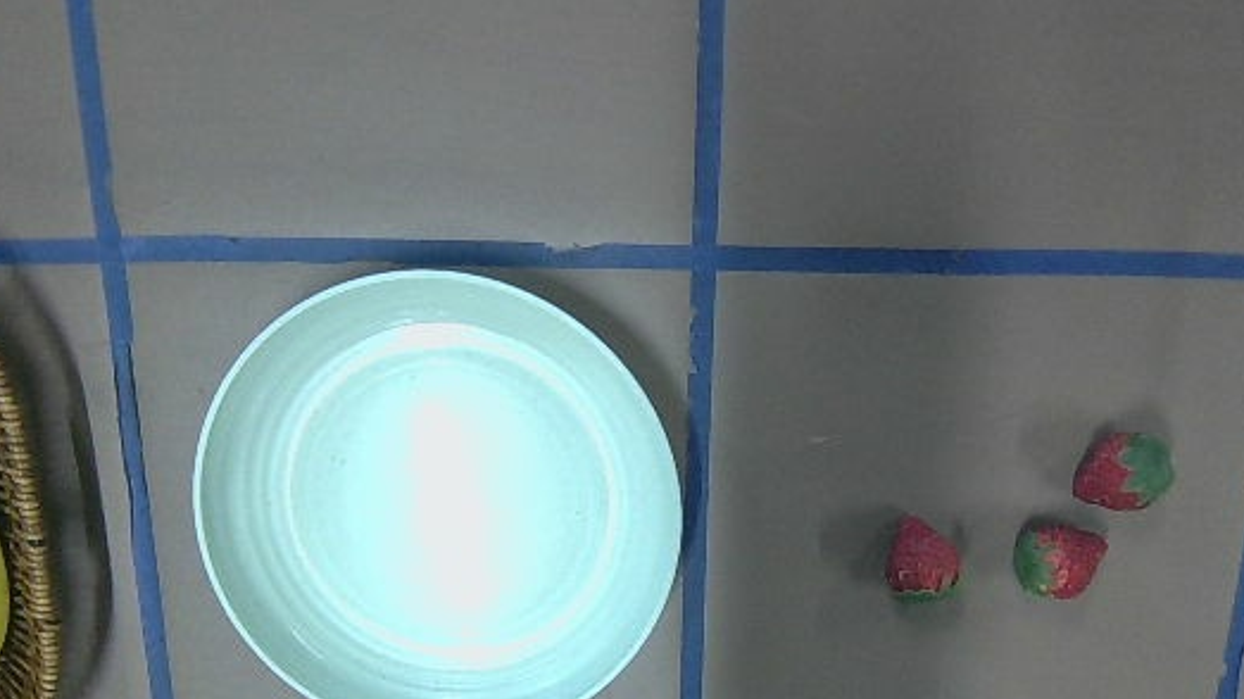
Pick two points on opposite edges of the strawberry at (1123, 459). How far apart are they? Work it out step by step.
Actual size ≈ 3.0 cm
Opposite edges: (1123, 433), (1123, 509)
Size in the image = 509 - 433 = 76 px
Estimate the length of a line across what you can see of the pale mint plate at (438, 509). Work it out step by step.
Actual size ≈ 19.6 cm
Opposite edges: (216, 395), (656, 615)
Size in the image = sqrt((656 - 216)^2 + (615 - 395)^2) = 492 px
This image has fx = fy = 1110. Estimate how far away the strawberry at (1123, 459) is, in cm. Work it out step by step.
Depth = focal length * actual size / size in the image = 1110 * 3.0 / 76 = 43.8 cm
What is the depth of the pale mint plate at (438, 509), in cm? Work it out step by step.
Depth = focal length * actual size / size in the image = 1110 * 19.6 / 492 = 44.2 cm
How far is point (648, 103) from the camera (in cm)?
42.6
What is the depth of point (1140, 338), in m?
0.449
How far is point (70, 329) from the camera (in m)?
0.454
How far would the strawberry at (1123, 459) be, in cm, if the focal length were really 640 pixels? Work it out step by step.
Depth = focal length * actual size / size in the image = 640 * 3.0 / 76 = 25.3 cm
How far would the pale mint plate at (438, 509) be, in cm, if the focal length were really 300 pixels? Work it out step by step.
Depth = focal length * actual size / size in the image = 300 * 19.6 / 492 = 12.0 cm
